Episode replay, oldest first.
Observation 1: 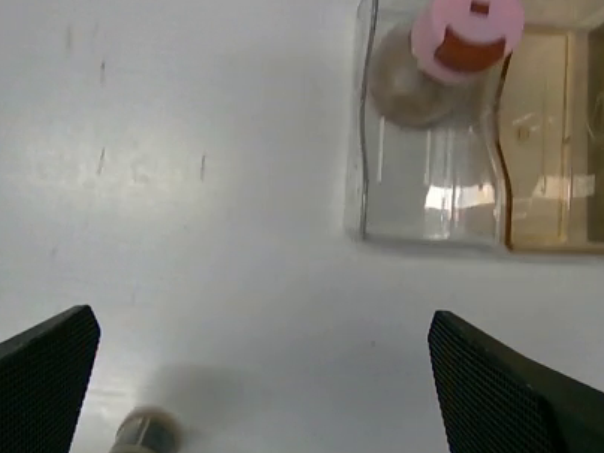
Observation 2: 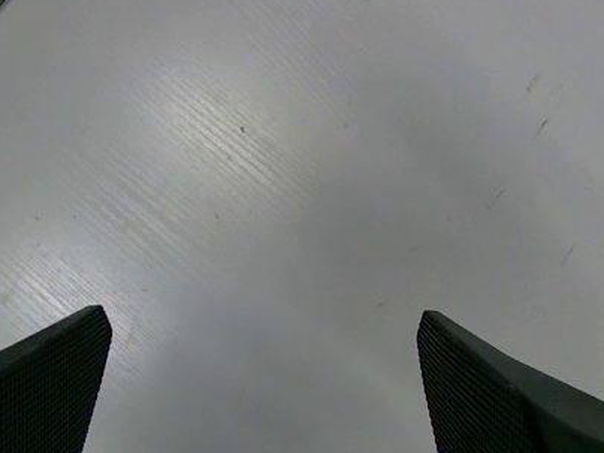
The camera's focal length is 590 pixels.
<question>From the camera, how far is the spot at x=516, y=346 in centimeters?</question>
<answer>39</answer>
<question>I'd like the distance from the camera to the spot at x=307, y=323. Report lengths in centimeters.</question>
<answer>37</answer>
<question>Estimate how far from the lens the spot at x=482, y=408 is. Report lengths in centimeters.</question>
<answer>10</answer>
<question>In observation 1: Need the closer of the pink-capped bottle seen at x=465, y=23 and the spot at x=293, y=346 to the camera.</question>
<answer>pink-capped bottle seen at x=465, y=23</answer>
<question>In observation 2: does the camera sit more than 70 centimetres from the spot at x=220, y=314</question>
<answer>No</answer>
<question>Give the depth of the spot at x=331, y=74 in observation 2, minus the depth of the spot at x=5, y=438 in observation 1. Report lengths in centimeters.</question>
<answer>27</answer>
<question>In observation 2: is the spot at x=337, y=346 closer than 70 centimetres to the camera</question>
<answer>Yes</answer>
